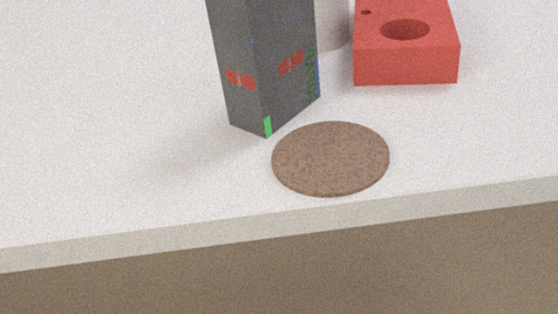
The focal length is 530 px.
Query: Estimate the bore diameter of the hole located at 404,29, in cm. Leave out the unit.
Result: 4.8
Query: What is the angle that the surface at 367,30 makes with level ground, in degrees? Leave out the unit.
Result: 0
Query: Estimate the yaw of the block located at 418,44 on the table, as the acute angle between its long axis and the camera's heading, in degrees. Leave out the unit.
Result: 12
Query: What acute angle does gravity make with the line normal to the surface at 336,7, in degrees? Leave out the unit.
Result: 88
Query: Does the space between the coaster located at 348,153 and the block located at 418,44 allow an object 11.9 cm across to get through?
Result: Nope.
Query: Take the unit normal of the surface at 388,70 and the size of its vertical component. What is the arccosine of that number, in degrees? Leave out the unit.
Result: 90
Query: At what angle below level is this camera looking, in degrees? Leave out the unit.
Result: 37
